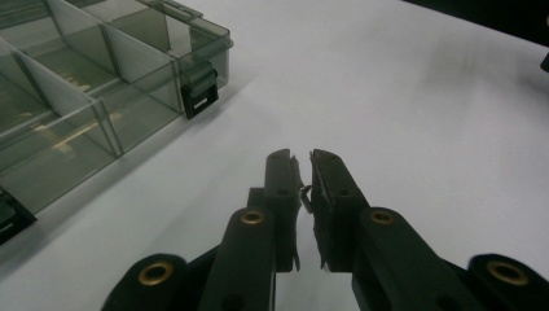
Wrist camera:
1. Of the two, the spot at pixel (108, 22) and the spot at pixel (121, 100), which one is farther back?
spot at pixel (108, 22)
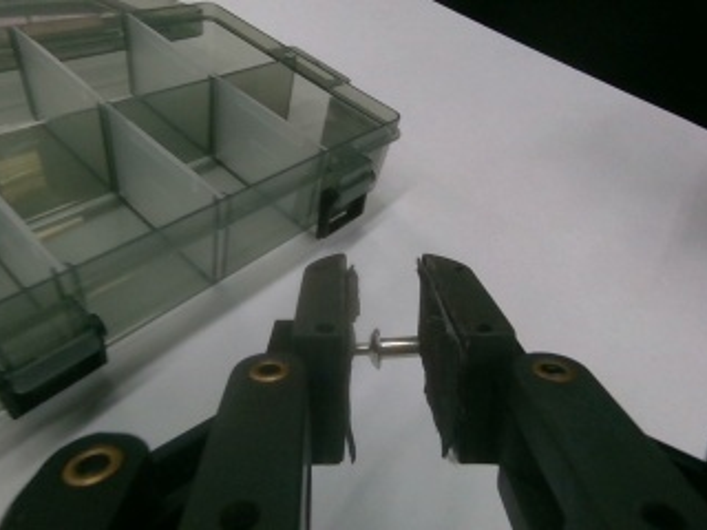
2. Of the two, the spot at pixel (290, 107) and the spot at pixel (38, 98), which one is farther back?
spot at pixel (290, 107)
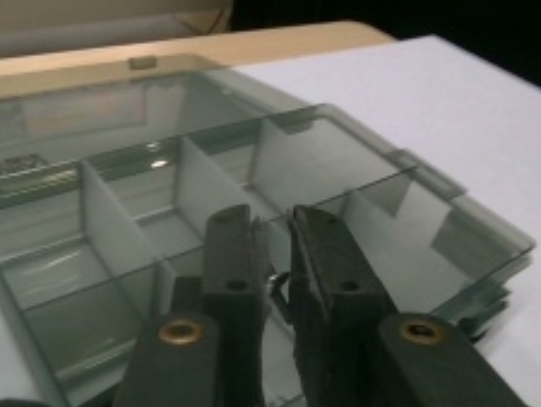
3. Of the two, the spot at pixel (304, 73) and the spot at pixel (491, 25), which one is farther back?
spot at pixel (491, 25)
